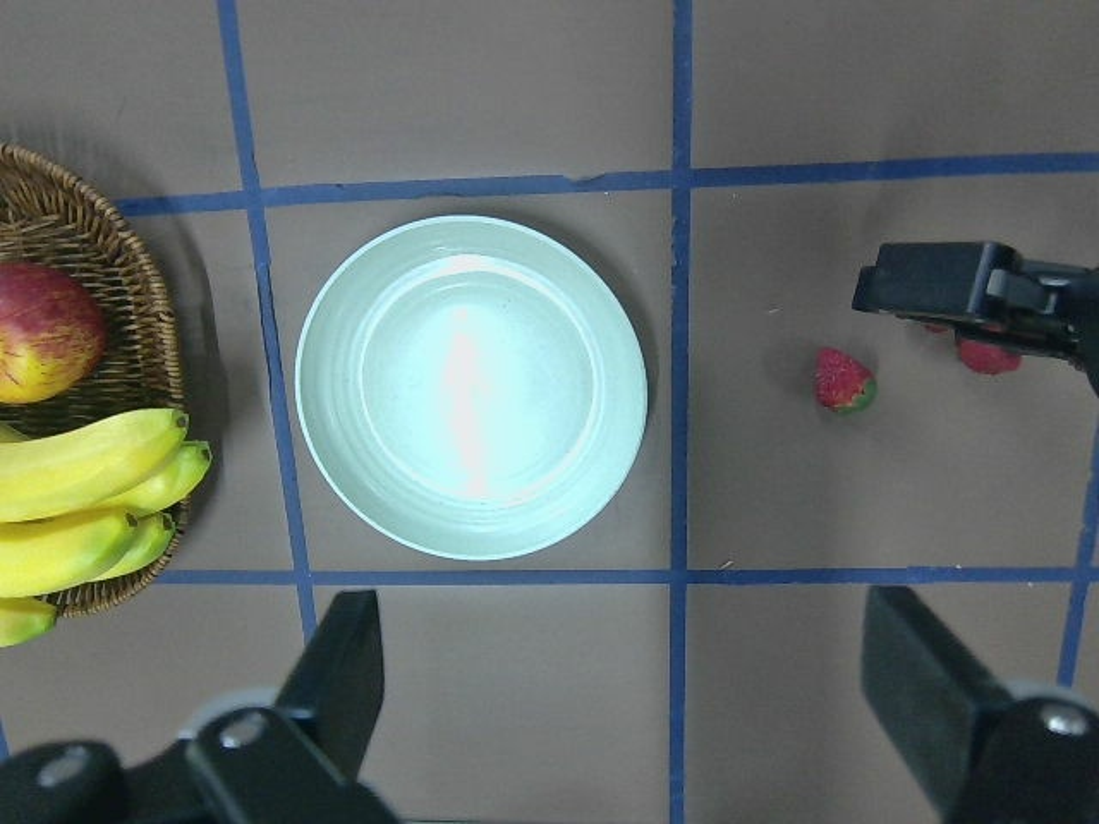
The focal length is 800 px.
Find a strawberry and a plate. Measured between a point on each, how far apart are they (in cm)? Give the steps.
Strawberry: pixel (845, 381), depth ≈ 42.9 cm
Plate: pixel (471, 387), depth ≈ 46.4 cm
Offset across the image ≈ 20.4 cm
Depth offset = 46.4 - 42.9 = 3.5 cm
Total distance = √(offset across the image² + depth offset²) = √(20.4² + 3.5²) = 20.7 cm
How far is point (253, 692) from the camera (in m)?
0.539
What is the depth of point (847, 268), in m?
0.439
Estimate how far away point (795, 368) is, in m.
0.456
